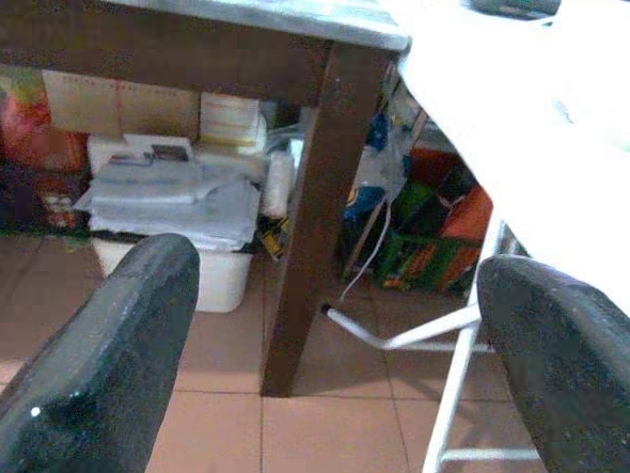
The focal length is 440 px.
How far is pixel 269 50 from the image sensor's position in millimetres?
433

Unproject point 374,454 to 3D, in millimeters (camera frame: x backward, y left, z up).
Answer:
(-839, -115, -421)

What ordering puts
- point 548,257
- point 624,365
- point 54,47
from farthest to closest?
point 54,47 → point 548,257 → point 624,365

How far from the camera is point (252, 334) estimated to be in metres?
0.988

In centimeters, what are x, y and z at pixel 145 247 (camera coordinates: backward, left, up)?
(-8.8, 3.4, -0.2)

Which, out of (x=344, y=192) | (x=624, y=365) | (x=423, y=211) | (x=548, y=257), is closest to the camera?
(x=624, y=365)

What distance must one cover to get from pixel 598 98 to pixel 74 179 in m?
1.072

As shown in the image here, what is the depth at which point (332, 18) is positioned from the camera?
0.398 meters

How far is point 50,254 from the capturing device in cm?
105.7

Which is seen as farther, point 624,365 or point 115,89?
point 115,89

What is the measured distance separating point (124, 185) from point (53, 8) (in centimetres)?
52.5

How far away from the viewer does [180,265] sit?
0.287 ft

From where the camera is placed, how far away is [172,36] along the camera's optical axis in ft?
1.357

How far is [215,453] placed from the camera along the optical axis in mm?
786

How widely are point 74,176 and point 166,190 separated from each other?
30.8 centimetres

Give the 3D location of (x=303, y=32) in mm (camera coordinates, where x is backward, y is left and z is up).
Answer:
(-400, 10, 189)

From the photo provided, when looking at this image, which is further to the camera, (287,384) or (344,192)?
(287,384)

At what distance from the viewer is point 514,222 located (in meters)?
0.251

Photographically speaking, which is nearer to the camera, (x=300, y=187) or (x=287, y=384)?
(x=300, y=187)

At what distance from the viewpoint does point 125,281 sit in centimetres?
7.5

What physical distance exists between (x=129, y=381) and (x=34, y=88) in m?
1.103

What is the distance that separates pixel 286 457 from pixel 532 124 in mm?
742

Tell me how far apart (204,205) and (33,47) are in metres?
0.495
